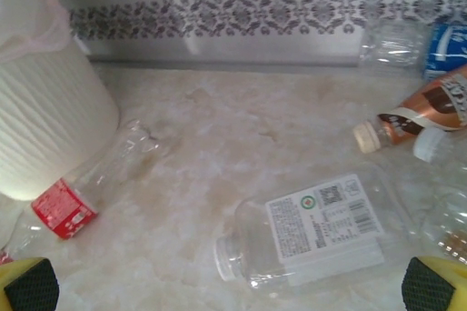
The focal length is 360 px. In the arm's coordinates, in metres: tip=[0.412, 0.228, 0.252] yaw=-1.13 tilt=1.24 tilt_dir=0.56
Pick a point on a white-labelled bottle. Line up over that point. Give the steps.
White-labelled bottle: at (320, 223)
Where the gripper would land: below the image
Offset right in the image ~ 0.015 m
Offset up in the image ~ 0.117 m
Image right, in the arm's axes = (cos(yaw), sin(yaw)) = (cos(-1.13), sin(-1.13)) = (0.427, -0.904)
Image up, in the arm's axes = (-sin(yaw), cos(yaw)) = (0.904, 0.427)
Move = offset right * image right + offset up * image up = 0.015 * (0.427, -0.904) + 0.117 * (0.904, 0.427) = (0.112, 0.036) m
New position = tip + move = (0.412, 0.228) + (0.112, 0.036) = (0.524, 0.264) m
Distance to move = sqrt(0.112**2 + 0.036**2) = 0.118 m
Lined up to begin with (within 0.02 m)? 0.118 >= 0.02, so no
